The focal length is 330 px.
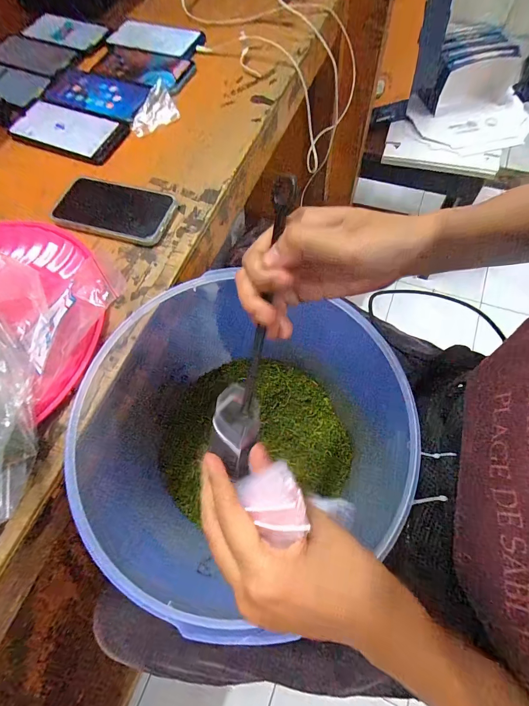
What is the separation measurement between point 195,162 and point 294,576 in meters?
0.476

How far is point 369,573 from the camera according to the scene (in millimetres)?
178

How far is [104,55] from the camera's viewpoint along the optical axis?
52.2cm

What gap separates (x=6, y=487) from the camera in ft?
0.831

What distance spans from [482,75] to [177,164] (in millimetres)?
834

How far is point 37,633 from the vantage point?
78.0cm

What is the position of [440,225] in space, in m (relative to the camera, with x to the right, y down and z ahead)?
(0.113, -0.082, 0.210)

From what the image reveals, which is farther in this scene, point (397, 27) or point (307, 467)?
point (397, 27)

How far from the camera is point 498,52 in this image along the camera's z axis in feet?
2.472

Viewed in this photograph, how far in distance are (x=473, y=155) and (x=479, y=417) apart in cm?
86.9

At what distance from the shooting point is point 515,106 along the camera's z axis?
833 mm

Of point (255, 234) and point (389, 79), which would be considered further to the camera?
point (255, 234)

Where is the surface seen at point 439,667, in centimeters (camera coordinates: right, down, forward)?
(9.5, 17.0, 17.7)

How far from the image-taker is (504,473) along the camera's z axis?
0.210m

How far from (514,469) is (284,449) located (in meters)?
0.297

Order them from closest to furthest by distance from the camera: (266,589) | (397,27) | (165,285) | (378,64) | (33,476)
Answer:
(266,589) → (33,476) → (165,285) → (397,27) → (378,64)

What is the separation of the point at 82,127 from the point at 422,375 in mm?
565

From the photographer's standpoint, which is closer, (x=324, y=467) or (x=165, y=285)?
(x=165, y=285)

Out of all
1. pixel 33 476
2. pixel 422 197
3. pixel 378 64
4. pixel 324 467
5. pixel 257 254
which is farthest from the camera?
pixel 422 197

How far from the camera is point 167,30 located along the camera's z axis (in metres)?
0.533

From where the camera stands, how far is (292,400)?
471 millimetres

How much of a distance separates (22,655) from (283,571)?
3.194ft

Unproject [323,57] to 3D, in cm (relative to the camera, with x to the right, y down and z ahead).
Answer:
(9.8, -48.6, 54.0)
